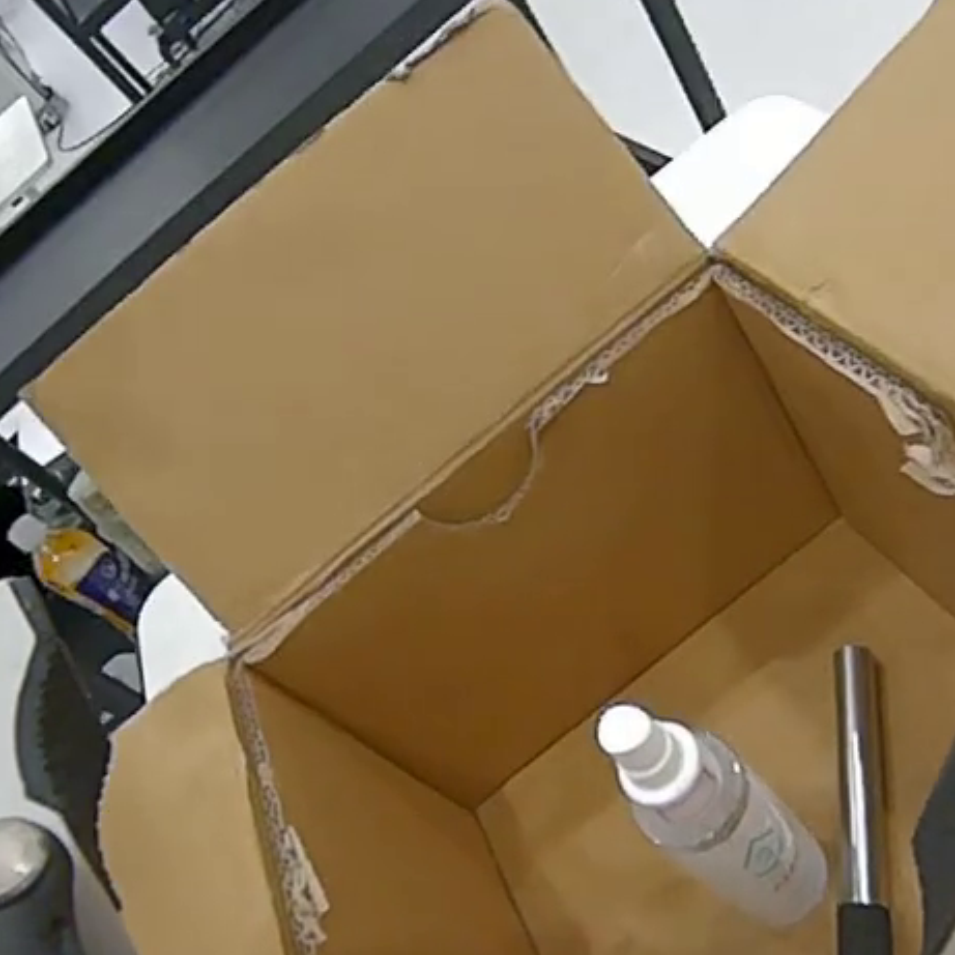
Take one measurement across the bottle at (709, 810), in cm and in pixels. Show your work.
Physical size ≈ 3.6 cm
Edge pixels: (667, 854), (750, 770)
Apparent size = √((750 - 667)² + (854 - 770)²) = 118 px
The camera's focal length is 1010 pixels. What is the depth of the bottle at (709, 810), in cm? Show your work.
Distance = focal length × physical size / apparent size = 1010 × 3.6 / 118 = 30.8 cm
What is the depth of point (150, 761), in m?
0.342
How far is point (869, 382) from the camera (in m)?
0.290
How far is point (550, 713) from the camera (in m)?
0.450
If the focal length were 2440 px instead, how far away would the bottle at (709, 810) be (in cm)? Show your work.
Distance = focal length × physical size / apparent size = 2440 × 3.6 / 118 = 74.4 cm
